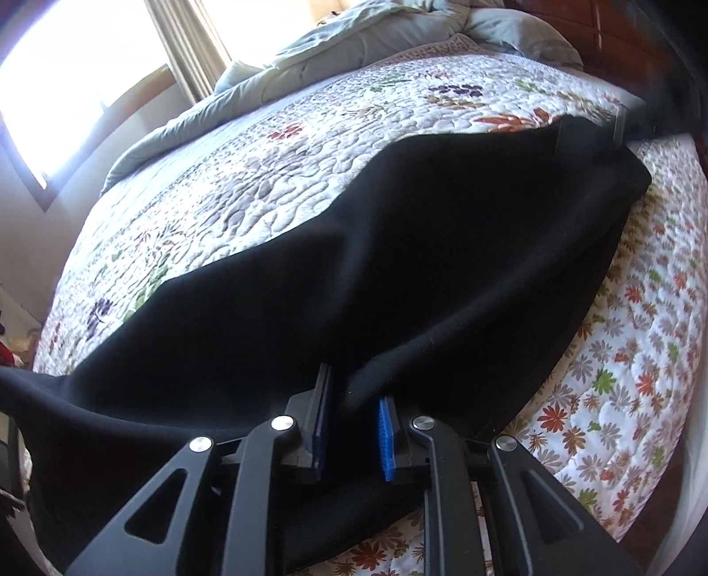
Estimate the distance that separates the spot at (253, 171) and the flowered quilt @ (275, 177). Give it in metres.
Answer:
Around 0.055 meters.
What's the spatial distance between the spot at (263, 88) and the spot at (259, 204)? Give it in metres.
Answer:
Around 0.741 meters.
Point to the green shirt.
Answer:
Not found.
